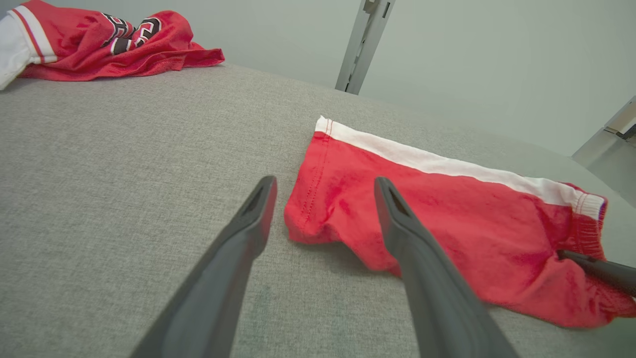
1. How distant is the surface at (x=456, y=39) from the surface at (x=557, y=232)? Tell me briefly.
About 24 in apart.
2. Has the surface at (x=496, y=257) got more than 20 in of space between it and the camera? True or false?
false
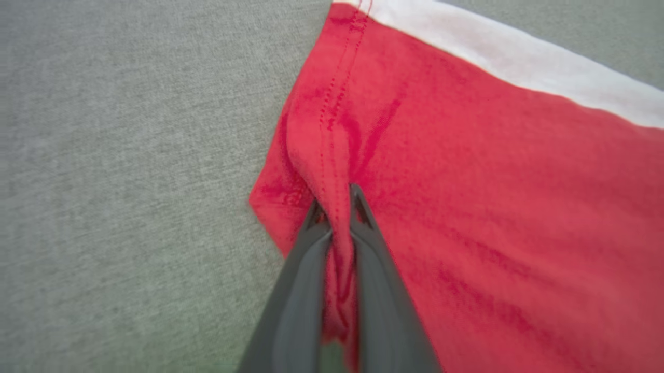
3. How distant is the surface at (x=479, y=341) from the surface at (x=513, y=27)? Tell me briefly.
About 7 in apart.
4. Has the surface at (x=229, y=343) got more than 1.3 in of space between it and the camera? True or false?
true
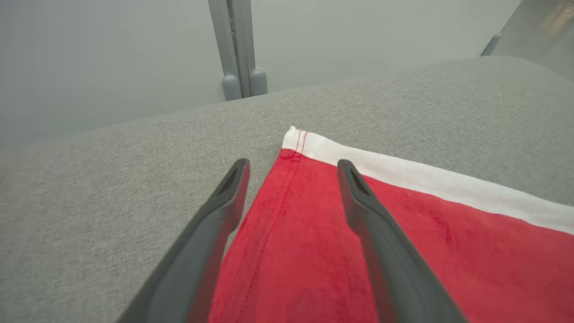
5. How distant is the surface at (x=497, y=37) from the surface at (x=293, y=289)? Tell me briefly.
About 45 in apart.
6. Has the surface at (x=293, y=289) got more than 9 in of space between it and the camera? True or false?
false
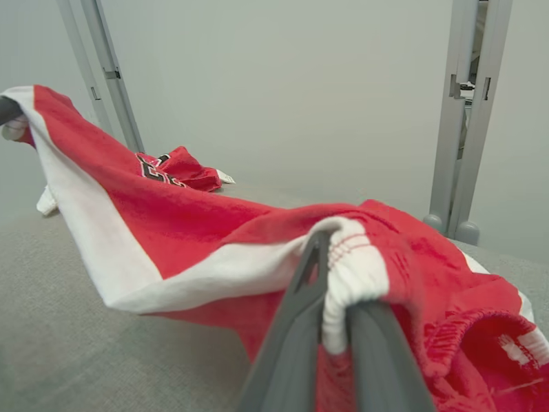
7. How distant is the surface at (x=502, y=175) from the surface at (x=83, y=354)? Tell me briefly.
About 24 in apart.
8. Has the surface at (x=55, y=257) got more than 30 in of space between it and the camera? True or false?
false
